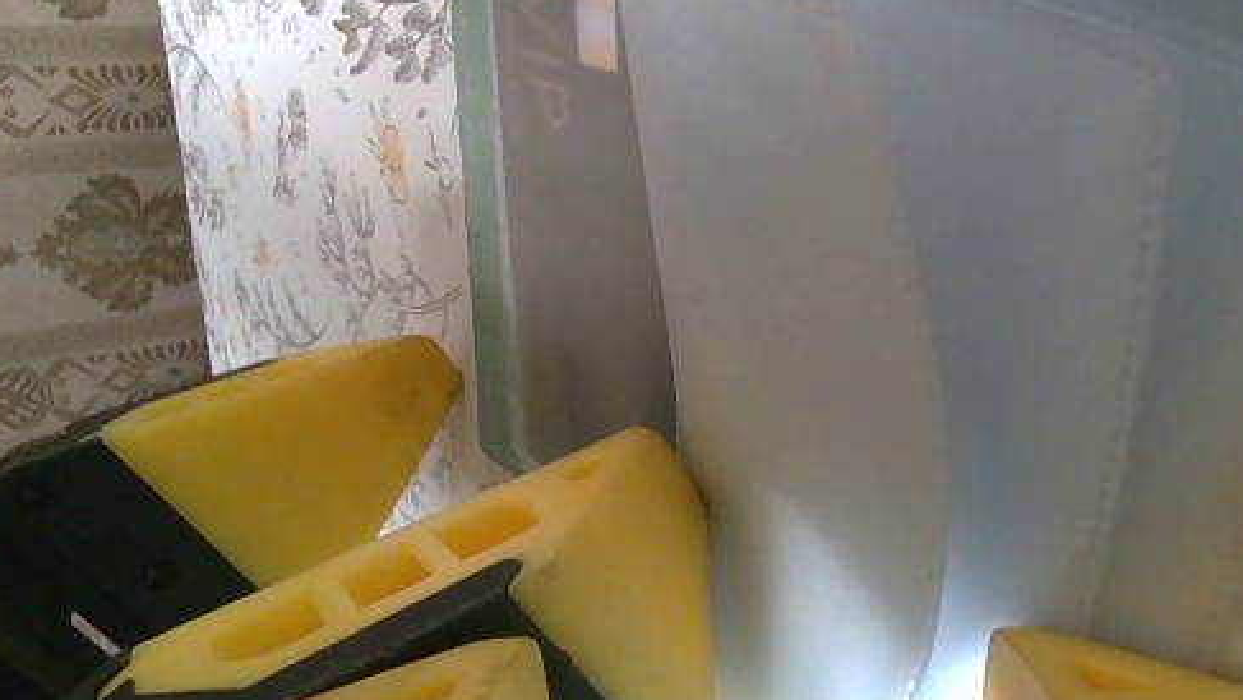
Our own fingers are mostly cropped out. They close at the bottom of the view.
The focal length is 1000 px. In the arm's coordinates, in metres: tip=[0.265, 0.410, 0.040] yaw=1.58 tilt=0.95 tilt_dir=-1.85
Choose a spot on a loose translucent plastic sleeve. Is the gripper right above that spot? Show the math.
Loose translucent plastic sleeve: at (800, 530)
Where the gripper would land: (914, 612)
Gap right in the image: about -0.016 m
Gap up in the image: about 0.005 m
Image right, in the arm's axes = (cos(yaw), sin(yaw)) = (cos(1.58), sin(1.58)) = (-0.009, 1.000)
Image up, in the arm's axes = (-sin(yaw), cos(yaw)) = (-1.000, -0.009)
Move = gap right * image right + gap up * image up = -0.016 * (-0.009, 1.000) + 0.005 * (-1.000, -0.009) = (-0.005, -0.016) m
Goal = tip + move = (0.265, 0.410) + (-0.005, -0.016) = (0.260, 0.394) m
Distance to move = sqrt((-0.005)^2 + (-0.016)^2) = 0.017 m
Lined up (within 0.02 m)? 0.017 < 0.02, so yes
